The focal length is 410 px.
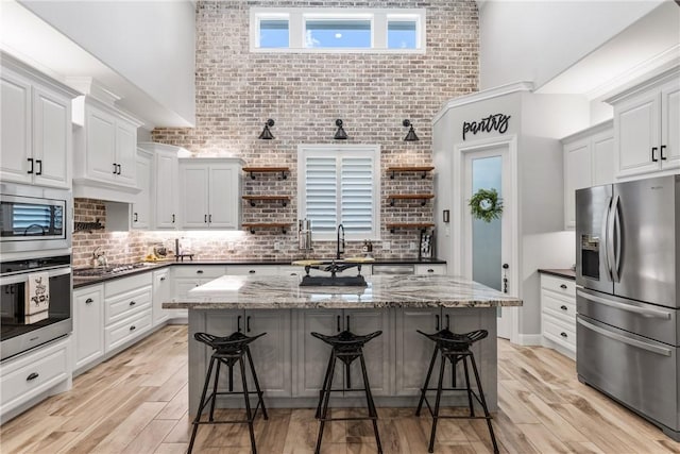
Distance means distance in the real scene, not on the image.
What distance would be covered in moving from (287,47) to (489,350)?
5.43 meters

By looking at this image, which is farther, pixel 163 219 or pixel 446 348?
pixel 163 219

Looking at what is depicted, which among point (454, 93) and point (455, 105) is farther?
point (454, 93)

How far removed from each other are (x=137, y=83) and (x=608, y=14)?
4847mm

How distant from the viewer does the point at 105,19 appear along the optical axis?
4102 millimetres

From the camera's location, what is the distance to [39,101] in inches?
124

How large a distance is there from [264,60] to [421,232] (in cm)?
367

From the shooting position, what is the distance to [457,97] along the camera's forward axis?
5.99 metres

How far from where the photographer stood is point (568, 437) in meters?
2.75

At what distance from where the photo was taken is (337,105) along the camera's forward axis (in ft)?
21.2

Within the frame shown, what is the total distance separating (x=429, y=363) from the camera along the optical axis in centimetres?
313

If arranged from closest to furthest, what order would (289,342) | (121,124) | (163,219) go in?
(289,342)
(121,124)
(163,219)

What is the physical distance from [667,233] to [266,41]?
5888 mm

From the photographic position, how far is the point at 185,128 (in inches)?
254

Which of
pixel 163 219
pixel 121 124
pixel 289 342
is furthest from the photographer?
pixel 163 219

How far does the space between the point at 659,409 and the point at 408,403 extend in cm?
171

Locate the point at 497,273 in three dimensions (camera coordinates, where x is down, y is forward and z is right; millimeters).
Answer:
(602, 5273, 2033)

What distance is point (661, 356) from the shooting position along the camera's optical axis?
2812 mm

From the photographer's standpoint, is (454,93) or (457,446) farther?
(454,93)

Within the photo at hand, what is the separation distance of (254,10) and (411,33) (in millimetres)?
2529

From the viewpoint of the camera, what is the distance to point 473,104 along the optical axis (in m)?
5.34

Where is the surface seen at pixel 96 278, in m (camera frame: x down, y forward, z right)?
(0.51, 4.09, -2.43)

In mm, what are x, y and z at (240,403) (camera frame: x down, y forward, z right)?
(1350, 3133, -760)
